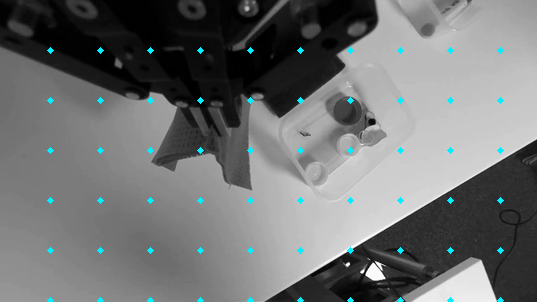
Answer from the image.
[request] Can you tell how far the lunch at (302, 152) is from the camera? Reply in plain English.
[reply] 39.8 centimetres or so.
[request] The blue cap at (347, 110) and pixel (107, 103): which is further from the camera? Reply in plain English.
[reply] The blue cap at (347, 110).
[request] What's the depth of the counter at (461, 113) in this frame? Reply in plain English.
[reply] The counter at (461, 113) sits about 47.0 centimetres away.
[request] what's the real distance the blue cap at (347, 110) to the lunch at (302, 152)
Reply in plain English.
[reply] ~8.8 centimetres
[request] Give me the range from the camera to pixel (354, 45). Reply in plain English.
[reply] I'd say 43.7 centimetres.
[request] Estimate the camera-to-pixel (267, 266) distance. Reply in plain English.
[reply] The camera is 37.1 centimetres from pixel (267, 266).
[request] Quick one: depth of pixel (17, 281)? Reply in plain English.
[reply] The depth is 30.8 centimetres.
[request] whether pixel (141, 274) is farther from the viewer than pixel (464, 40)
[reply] no
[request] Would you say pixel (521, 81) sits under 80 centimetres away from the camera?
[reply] yes
